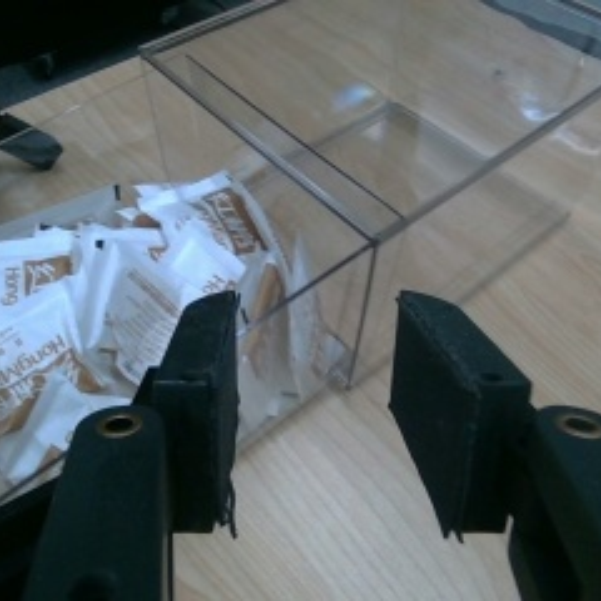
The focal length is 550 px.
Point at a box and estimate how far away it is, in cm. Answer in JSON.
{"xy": [384, 118], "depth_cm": 39.3}
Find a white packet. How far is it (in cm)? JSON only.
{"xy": [6, 269], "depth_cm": 23.2}
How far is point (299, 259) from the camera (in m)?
0.24
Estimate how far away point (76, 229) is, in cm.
27.7
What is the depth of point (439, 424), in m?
0.08
